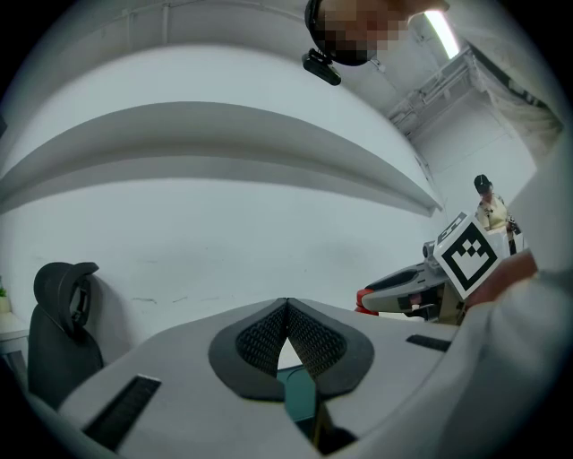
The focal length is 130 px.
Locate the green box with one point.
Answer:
(297, 394)

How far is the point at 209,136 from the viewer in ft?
1.20

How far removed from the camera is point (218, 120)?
1.040ft

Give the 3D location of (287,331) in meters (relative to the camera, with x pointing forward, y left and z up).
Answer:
(0.100, -0.001, -0.087)

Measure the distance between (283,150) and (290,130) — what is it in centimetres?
9.6

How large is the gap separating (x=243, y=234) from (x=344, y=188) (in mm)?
501

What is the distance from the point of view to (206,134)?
0.36 m

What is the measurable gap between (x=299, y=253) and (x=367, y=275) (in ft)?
1.14

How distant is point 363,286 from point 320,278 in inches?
9.29

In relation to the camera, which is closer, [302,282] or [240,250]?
[240,250]

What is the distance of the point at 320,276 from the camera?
0.43m

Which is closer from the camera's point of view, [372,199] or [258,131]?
[258,131]

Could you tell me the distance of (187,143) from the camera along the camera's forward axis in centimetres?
35.3

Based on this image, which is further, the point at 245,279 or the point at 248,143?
the point at 248,143

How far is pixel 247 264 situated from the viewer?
35.0 centimetres

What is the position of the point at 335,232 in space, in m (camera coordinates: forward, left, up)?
(0.501, -0.185, -0.010)

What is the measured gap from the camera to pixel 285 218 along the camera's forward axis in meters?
0.43

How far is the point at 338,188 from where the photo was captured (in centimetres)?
58.0
